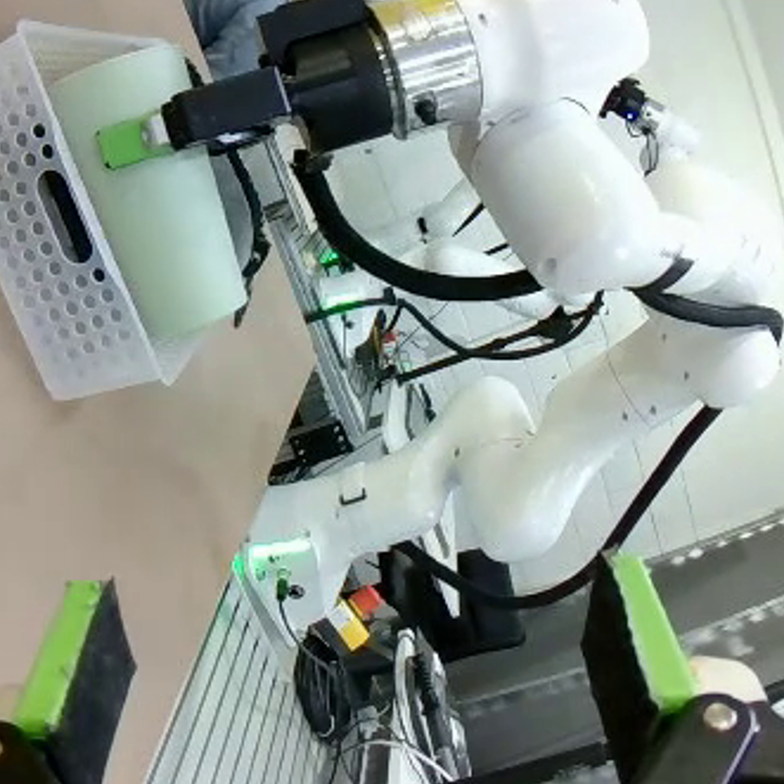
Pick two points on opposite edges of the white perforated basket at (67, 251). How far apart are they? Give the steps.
Physical size ≈ 21.0 cm
Opposite edges: (37, 25), (87, 393)
Size in the image = sqrt((87 - 37)^2 + (393 - 25)^2) = 371 px
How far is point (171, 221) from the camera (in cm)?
49.4
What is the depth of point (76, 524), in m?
0.465
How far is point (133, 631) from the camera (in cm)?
48.1
